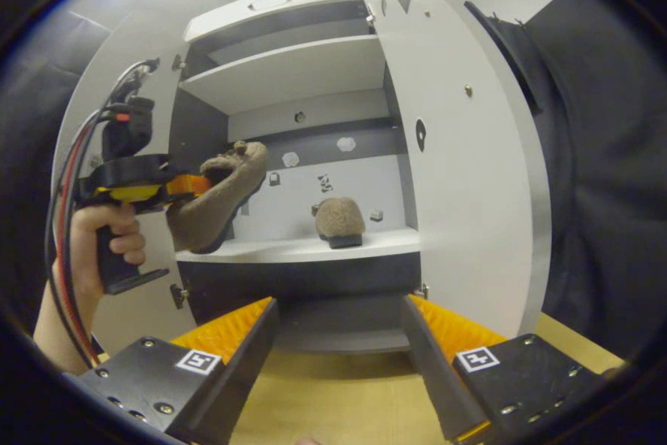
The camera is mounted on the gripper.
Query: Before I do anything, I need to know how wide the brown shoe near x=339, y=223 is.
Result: Roughly 76 millimetres.
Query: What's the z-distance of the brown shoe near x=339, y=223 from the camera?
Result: Roughly 362 millimetres.
